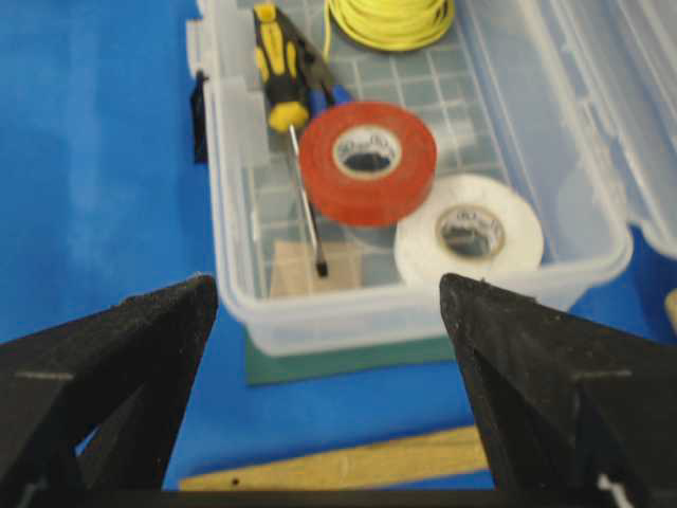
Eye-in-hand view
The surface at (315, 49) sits 46cm from the camera.
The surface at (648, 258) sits 40cm from the camera.
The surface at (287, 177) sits 42cm from the camera.
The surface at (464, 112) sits 44cm from the camera.
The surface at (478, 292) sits 14cm from the camera.
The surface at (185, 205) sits 41cm from the camera.
